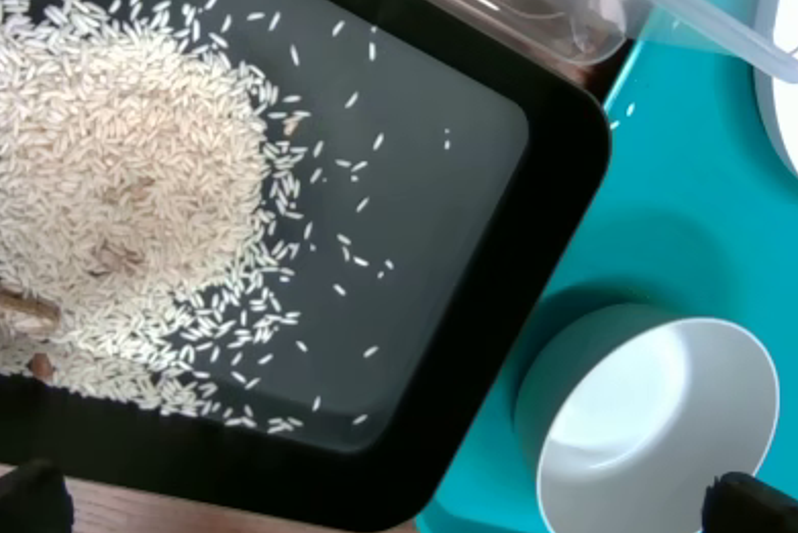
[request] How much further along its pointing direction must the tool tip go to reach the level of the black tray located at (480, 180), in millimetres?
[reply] About 185 mm
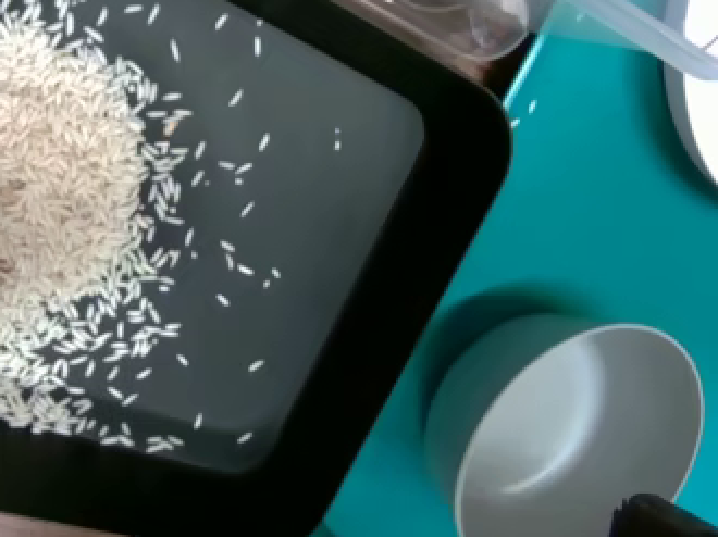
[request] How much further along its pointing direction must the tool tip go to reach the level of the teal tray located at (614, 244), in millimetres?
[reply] About 217 mm
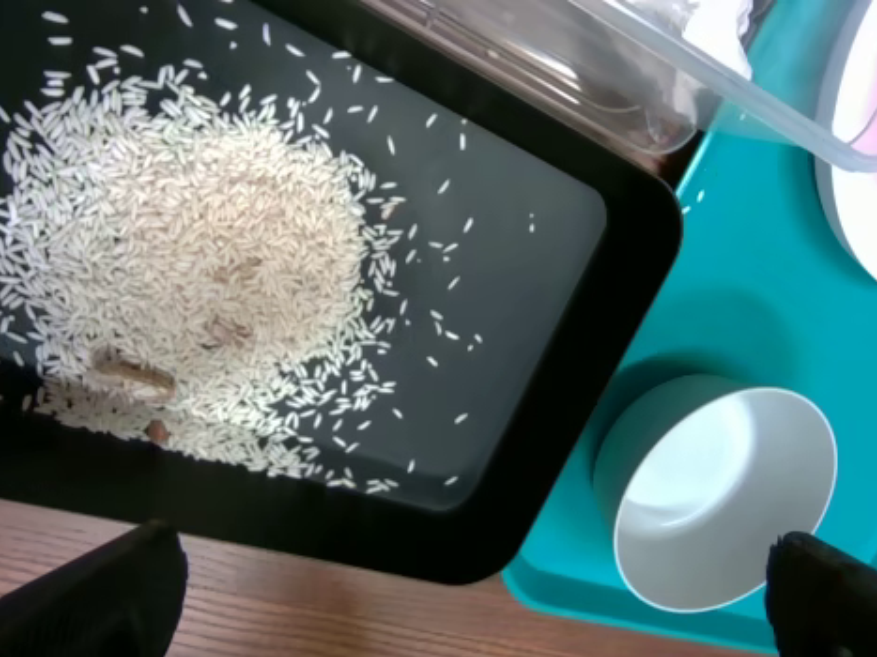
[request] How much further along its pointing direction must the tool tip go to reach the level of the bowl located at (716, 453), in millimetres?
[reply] About 196 mm
